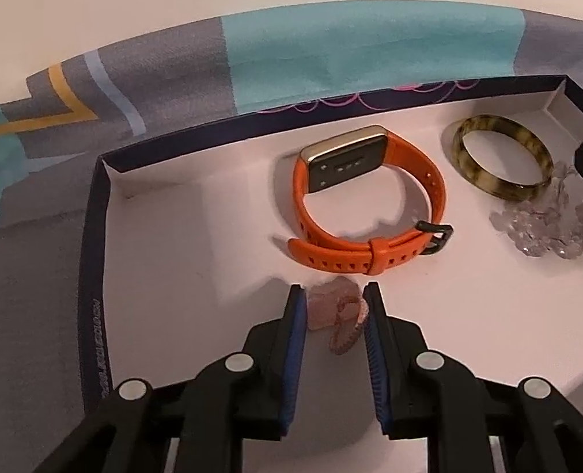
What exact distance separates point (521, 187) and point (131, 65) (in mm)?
235

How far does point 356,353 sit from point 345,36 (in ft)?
0.642

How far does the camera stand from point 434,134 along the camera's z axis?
0.585 ft

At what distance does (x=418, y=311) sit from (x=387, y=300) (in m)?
0.013

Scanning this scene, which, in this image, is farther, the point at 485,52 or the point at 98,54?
the point at 485,52

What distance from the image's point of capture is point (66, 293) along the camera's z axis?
5.49 inches

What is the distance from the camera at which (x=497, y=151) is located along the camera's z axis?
6.81 inches

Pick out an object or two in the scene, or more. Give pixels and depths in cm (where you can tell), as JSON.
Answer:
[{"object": "orange-strapped watch", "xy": [367, 208], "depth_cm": 15.6}, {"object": "small pink beaded bracelet", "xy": [345, 323]}, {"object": "tray floor", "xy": [502, 313], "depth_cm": 12.4}, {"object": "dark-walled shallow tray", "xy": [95, 248], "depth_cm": 12.6}, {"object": "tortoiseshell bangle", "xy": [503, 162]}]

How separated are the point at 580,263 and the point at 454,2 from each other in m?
0.216

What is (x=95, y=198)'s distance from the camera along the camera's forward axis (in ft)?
0.445

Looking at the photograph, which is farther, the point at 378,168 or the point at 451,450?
the point at 378,168

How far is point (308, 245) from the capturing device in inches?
5.11

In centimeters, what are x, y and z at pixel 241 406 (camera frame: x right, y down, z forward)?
(-1.2, 3.8, 7.3)

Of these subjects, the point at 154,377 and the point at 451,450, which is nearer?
the point at 451,450

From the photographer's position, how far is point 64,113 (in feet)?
0.644

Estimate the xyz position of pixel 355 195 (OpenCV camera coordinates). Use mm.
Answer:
(29, -19, 160)

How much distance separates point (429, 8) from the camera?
8.14 inches

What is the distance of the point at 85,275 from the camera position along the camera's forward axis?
115 mm
